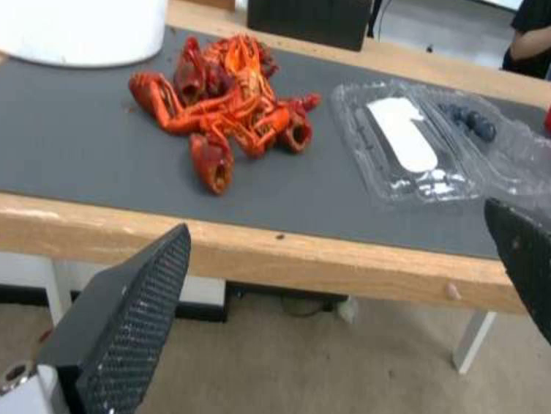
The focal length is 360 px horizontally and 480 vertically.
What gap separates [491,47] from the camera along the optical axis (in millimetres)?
2872

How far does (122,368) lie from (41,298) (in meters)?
1.27

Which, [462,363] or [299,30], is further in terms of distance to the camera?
[462,363]

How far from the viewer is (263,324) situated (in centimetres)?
119.6

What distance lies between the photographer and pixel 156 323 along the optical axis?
9.9cm

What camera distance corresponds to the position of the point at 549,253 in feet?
0.27

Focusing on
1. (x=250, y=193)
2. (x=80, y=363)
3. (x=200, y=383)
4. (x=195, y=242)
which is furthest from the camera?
(x=200, y=383)

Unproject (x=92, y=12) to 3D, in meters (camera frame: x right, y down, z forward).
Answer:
(-0.177, -0.142, 0.353)

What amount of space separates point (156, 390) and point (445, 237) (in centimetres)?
92.8

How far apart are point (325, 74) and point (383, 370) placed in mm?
873

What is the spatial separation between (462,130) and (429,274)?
21.9 centimetres

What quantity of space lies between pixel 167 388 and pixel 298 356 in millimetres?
389

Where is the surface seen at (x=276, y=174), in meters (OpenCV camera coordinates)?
(0.002, -0.020, 0.293)

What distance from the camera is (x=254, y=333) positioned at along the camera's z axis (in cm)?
116.9

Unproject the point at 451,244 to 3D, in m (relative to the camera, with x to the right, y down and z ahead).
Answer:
(0.135, 0.022, 0.262)

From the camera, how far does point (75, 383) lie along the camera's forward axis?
7.1cm

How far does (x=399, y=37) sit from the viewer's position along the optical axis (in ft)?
9.30

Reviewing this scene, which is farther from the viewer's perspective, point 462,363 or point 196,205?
point 462,363

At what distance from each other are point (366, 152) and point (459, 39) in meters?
3.09

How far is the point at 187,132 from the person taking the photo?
311 mm

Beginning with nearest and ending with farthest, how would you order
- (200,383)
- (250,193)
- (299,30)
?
(250,193), (299,30), (200,383)

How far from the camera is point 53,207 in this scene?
226mm

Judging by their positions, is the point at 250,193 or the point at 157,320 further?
the point at 250,193
